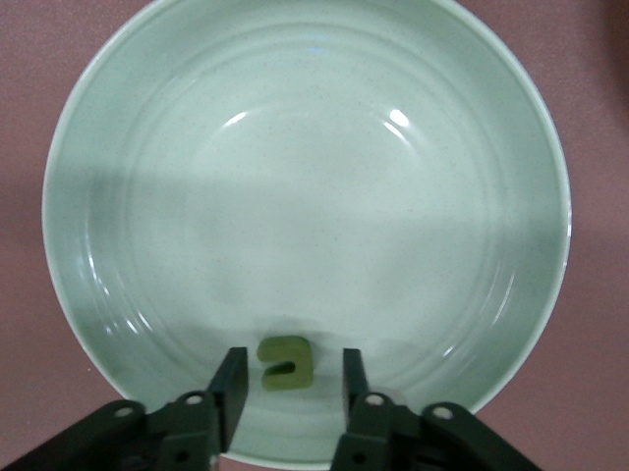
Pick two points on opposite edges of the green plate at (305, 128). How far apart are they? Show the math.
Physical size ≈ 19.4 cm
Edge pixels: (44, 235), (569, 235)
Size in pixels = 569 - 44 = 525 px
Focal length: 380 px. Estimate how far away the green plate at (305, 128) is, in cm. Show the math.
Distance = focal length × physical size / size in pixels = 380 × 19.4 / 525 = 14.0 cm
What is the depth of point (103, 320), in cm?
15.8
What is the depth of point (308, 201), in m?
0.161
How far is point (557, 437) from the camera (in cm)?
19.2
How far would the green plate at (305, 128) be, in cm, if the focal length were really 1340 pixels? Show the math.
Distance = focal length × physical size / size in pixels = 1340 × 19.4 / 525 = 49.5 cm
